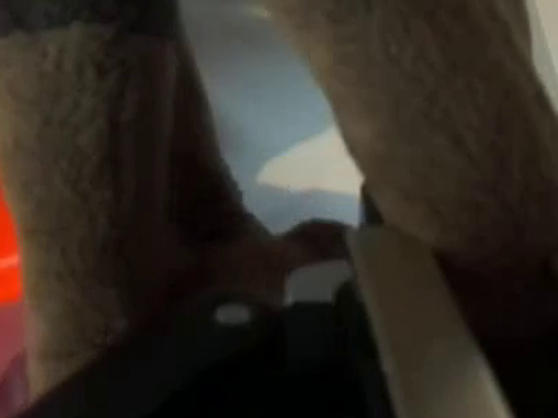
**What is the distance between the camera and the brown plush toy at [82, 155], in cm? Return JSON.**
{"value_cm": 13.3}

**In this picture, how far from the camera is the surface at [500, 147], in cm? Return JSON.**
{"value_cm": 12.2}

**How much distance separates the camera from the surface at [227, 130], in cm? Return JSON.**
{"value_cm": 27.9}

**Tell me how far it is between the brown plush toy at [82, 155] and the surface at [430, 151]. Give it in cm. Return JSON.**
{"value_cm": 4.5}

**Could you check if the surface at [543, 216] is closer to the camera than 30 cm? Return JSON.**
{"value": true}

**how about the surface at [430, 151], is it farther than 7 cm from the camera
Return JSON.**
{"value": true}

